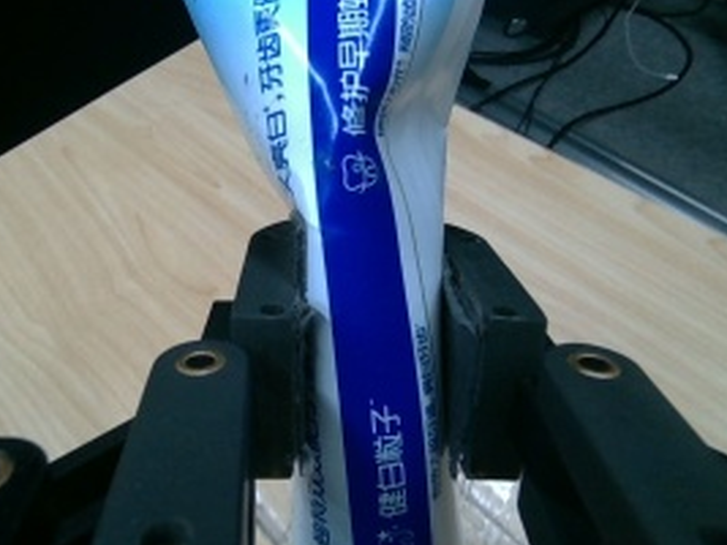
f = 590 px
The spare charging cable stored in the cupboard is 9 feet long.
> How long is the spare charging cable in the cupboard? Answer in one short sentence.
The spare charging cable is 9 feet long.
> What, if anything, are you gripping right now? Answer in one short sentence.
I am gripping a blue-and-white toothpaste tube between my two black jaws.
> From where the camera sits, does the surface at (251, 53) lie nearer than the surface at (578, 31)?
yes
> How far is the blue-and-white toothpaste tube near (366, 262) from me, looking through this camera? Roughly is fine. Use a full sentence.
The z-distance from the camera to the blue-and-white toothpaste tube near (366, 262) is 8cm.
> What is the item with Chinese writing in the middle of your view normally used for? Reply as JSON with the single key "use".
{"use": "cleaning teeth"}
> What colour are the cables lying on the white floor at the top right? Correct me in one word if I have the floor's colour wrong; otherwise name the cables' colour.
Grey
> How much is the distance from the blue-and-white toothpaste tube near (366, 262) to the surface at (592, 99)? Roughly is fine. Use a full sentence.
The Euclidean distance from the blue-and-white toothpaste tube near (366, 262) to the surface at (592, 99) measures 149cm.
